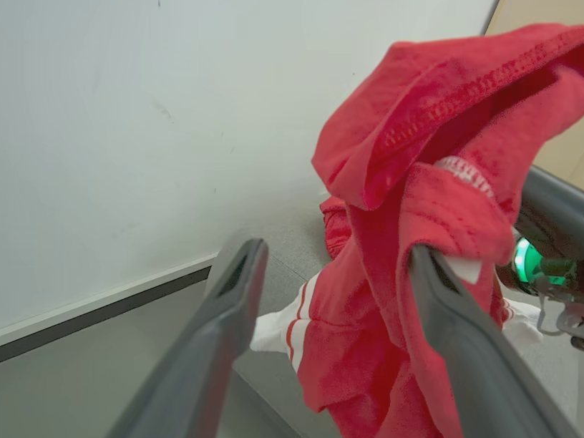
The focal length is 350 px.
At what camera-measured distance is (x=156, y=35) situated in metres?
0.555

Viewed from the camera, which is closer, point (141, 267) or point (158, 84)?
point (158, 84)

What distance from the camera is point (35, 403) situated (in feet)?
1.960

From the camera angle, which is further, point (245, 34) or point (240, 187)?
point (240, 187)

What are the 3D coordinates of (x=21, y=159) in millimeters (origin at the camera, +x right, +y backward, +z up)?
(-374, -508, 82)

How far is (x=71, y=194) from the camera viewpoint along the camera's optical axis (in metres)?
0.581

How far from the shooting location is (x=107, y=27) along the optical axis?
19.86 inches

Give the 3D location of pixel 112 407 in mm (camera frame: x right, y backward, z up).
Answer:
(-307, -612, -323)

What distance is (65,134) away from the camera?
53.3 centimetres

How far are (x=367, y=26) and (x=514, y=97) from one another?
0.922 metres

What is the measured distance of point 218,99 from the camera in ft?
2.278

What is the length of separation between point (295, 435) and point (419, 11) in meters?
1.174

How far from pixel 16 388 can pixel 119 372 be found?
0.157 m

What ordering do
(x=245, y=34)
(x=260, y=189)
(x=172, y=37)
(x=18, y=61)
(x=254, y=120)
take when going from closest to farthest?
(x=18, y=61), (x=172, y=37), (x=245, y=34), (x=254, y=120), (x=260, y=189)

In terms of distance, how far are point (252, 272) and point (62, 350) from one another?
773mm

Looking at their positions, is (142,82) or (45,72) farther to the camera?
(142,82)

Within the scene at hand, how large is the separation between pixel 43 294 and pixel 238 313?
0.688 metres

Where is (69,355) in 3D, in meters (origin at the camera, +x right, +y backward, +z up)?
(-0.421, -0.687, -0.259)

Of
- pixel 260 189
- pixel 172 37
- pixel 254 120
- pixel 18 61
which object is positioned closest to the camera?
pixel 18 61

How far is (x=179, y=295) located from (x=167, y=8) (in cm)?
60.3

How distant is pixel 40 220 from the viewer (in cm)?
56.5

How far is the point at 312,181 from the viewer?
3.431 ft

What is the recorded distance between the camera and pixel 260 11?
0.661 meters
